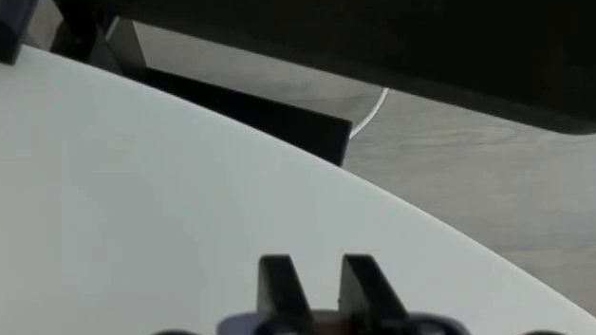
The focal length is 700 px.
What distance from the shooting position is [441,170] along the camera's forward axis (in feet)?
3.393

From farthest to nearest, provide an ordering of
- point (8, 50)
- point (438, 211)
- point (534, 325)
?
point (438, 211)
point (534, 325)
point (8, 50)

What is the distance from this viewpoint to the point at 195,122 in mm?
206

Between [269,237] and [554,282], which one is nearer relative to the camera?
[269,237]

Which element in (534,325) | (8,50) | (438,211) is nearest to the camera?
(8,50)

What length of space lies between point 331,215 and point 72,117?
0.082m

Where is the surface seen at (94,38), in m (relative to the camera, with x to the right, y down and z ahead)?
(-0.064, -0.041, 0.217)

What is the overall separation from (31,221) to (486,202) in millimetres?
910

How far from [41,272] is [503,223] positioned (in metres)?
0.920

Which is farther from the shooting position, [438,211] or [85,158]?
[438,211]

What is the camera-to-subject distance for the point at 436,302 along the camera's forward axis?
0.211m

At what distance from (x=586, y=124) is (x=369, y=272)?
0.390ft

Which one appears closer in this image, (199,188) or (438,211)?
(199,188)

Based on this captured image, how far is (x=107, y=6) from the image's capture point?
0.221 m

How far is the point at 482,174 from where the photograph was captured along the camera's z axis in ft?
3.422

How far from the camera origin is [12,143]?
197mm

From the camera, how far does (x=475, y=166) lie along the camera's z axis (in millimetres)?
1043

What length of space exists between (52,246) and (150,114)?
0.049 metres

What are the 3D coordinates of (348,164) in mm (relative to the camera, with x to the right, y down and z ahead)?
(69, -3, 1013)

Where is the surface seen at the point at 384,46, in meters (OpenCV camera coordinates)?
(0.027, -0.038, 0.233)

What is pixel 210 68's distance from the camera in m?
0.968

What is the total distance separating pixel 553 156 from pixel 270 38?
913 mm

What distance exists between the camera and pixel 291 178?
0.208 metres
